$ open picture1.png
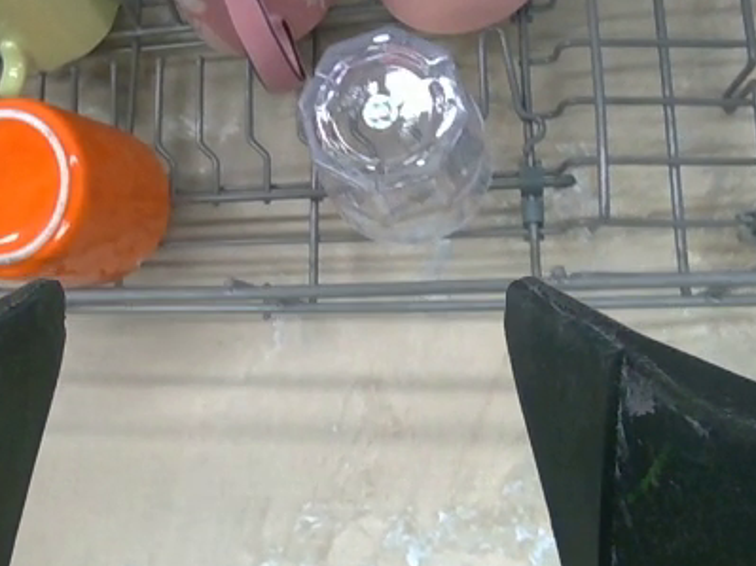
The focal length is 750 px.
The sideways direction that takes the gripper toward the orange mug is left.
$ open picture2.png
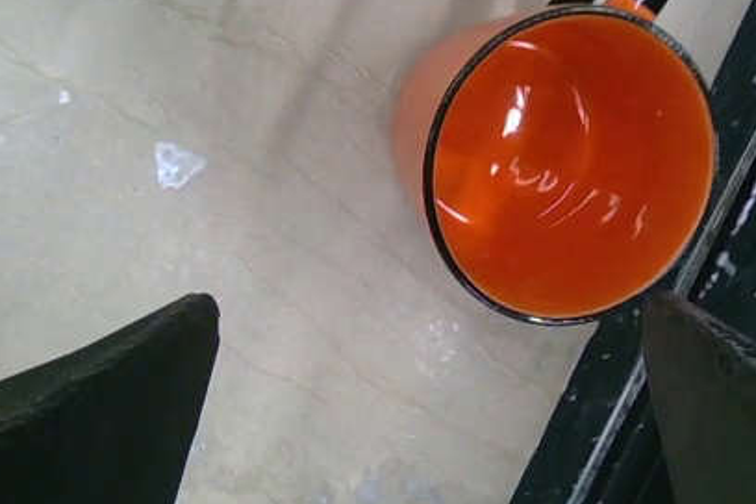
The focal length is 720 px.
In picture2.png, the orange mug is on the right.
